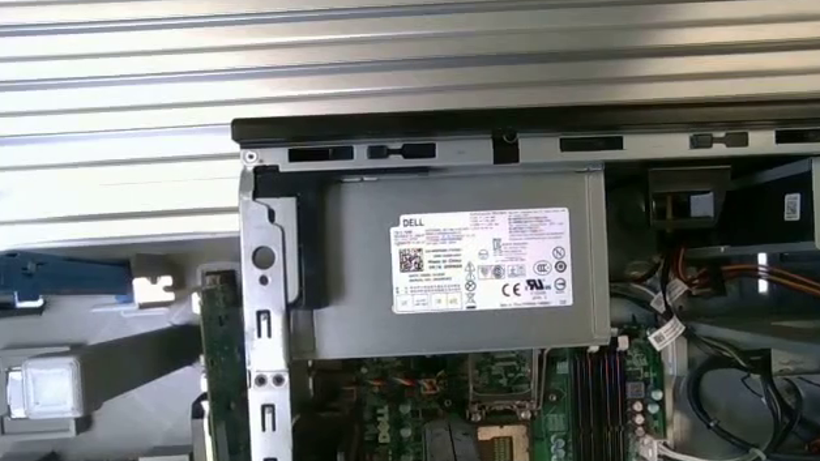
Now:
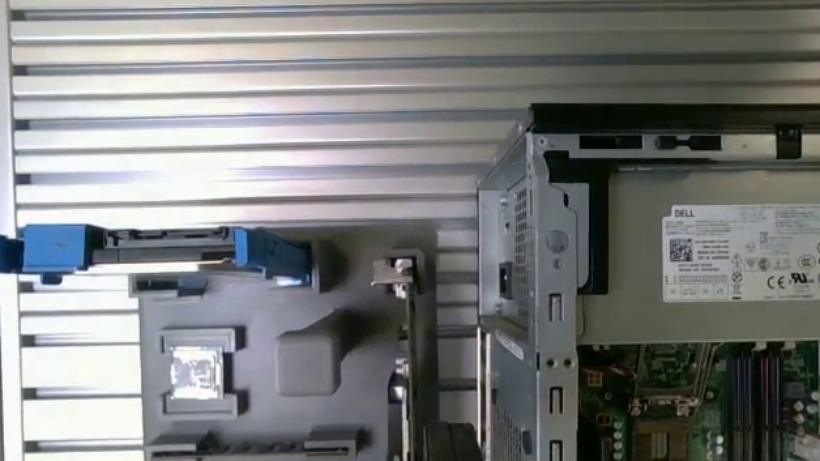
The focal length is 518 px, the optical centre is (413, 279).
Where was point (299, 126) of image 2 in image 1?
[133, 141]
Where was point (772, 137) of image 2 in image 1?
[489, 142]
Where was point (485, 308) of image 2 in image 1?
hidden
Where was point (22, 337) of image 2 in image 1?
out of view
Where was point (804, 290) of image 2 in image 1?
[541, 297]
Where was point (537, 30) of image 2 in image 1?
[367, 36]
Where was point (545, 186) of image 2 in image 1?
[248, 202]
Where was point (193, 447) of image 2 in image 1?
out of view
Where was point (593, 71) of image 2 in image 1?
[425, 74]
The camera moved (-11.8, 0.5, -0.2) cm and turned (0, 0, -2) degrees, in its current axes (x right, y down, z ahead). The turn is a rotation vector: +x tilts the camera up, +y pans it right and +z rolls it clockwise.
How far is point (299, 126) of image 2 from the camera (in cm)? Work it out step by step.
Match in image 1: (133, 141)
Lens distortion: small
Corrected for the turn = (133, 141) rotated by (0, 0, 2) degrees = (138, 131)
Parallax in x = 138 - 299 = -161 px
Pixels from centre = 138 - 413 = -275 px
Depth = (focal length × move right - pixels from centre × move ahead) / parallax = (518 × (-11.8) - (-275) × (-0.2)) / (-161) = (-6112.4 - 55) / (-161) = -6167.4 / (-161) = 38.3 cm
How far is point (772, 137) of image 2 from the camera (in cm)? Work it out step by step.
Match in image 1: (489, 142)
Lens distortion: small
Corrected for the turn = (489, 142) rotated by (0, 0, 2) degrees = (494, 145)
Parallax in x = 494 - 772 = -278 px
Pixels from centre = 494 - 413 = 81 px
Depth = (focal length × move right - pixels from centre × move ahead) / parallax = (518 × (-11.8) - 81 × (-0.2)) / (-278) = (-6112.4 - (-16.2)) / (-278) = -6096.2 / (-278) = 21.9 cm
